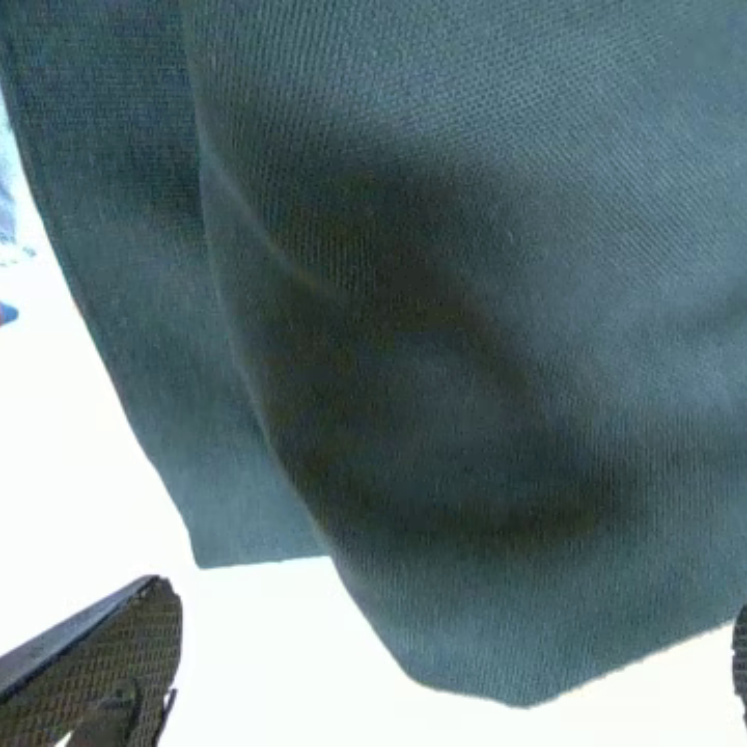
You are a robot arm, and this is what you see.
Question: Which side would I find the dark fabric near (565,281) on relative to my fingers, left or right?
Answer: right

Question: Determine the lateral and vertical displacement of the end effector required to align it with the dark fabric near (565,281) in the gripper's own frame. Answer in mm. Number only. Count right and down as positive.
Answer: [20, -31]

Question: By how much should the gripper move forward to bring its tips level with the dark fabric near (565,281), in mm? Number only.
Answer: 54

